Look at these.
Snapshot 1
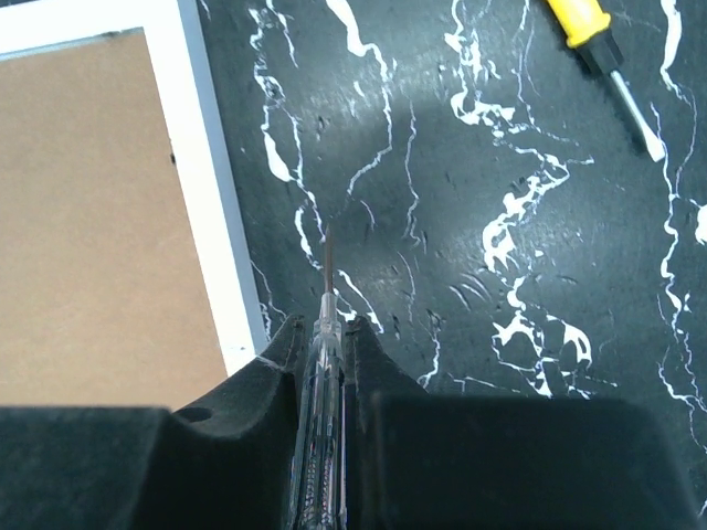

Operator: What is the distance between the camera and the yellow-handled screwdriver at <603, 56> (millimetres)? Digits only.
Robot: 213
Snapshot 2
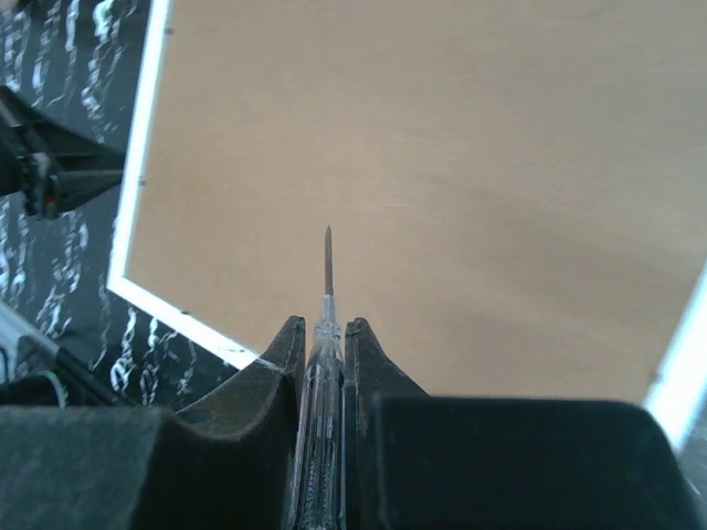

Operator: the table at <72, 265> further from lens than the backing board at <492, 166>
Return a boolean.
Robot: True
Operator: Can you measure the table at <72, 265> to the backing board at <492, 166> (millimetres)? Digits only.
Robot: 464
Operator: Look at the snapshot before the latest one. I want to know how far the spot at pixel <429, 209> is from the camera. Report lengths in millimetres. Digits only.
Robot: 255
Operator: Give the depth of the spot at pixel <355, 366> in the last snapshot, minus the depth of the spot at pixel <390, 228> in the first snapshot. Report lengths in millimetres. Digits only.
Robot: -160
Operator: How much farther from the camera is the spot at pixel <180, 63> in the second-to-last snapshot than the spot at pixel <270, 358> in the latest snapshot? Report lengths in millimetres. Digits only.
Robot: 115
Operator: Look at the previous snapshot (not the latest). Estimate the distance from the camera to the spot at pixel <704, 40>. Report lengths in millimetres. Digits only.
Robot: 221
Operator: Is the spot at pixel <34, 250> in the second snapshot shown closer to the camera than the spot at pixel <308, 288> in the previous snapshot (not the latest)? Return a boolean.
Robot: False
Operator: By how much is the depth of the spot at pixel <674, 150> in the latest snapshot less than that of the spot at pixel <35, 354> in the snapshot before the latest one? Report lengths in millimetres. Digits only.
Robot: 47
